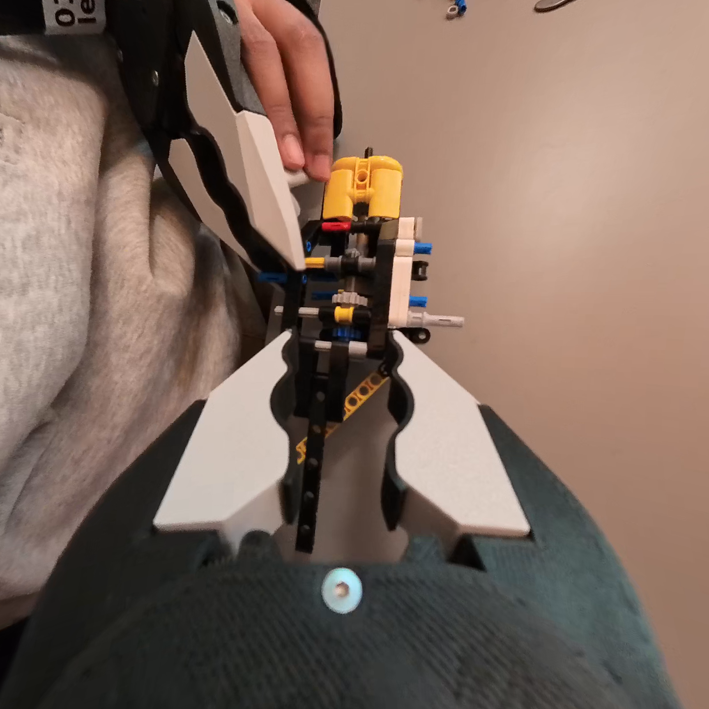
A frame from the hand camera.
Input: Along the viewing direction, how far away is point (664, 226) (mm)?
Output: 185mm.
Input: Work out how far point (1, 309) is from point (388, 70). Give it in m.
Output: 0.286m.
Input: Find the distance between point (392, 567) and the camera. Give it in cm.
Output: 5.4cm.
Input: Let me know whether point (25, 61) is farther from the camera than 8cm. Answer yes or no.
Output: Yes.
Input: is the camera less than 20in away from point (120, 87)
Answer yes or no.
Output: Yes.
